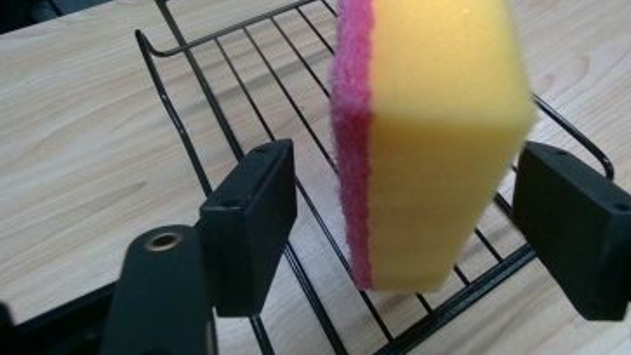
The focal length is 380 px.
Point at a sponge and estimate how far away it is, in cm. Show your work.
Location: (433, 108)
Edges: (331, 114), (534, 114)
Apparent span = 534 - 331 = 203 px
Physical span ≈ 2.8 cm
Distance from the camera = focal length · physical span / apparent span = 380 · 2.8 / 203 = 5.2 cm
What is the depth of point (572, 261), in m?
0.079
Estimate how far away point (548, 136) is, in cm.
22.4
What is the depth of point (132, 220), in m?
0.195
